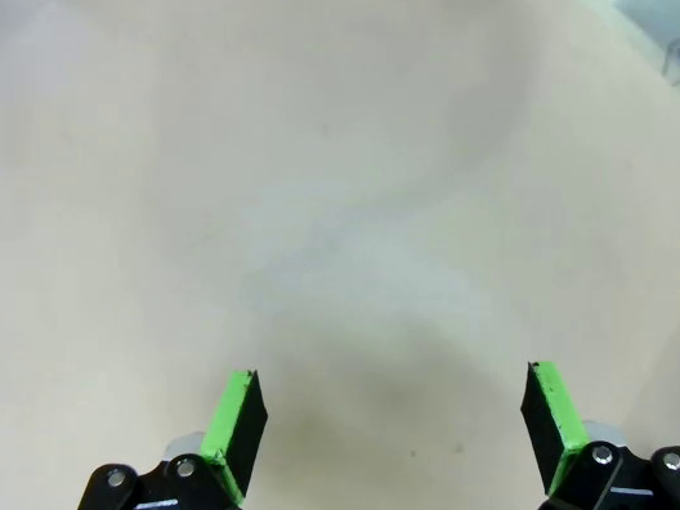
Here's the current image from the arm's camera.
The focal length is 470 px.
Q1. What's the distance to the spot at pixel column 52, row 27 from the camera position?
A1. 25.6 cm, roughly.

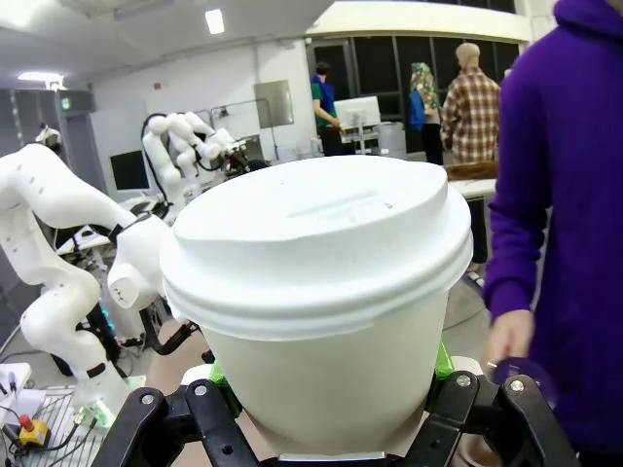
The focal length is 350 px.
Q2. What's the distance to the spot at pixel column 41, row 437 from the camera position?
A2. 65.2 cm, roughly.

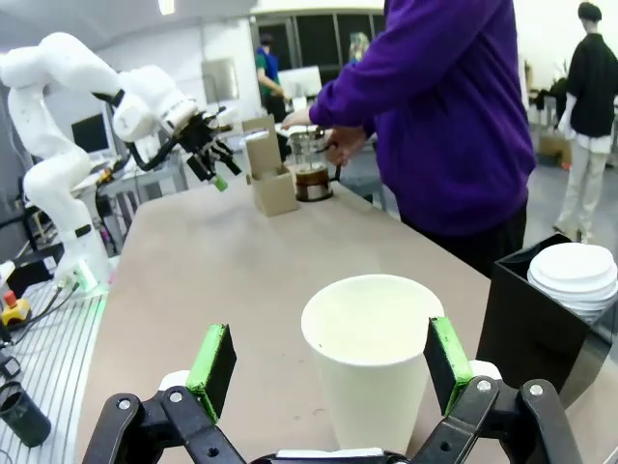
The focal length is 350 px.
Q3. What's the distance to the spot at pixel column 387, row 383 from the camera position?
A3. 18.5 cm, roughly.

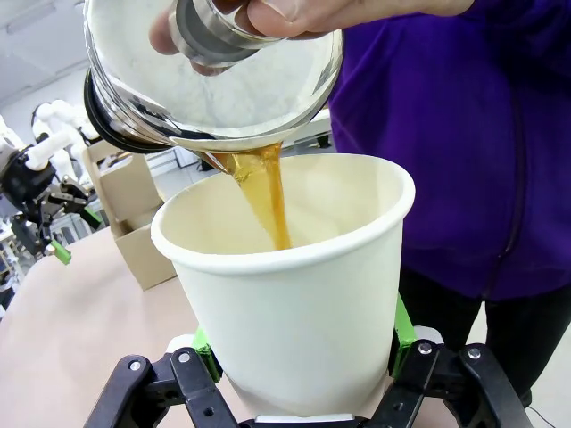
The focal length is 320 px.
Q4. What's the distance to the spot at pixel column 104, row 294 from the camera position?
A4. 46.1 cm, roughly.

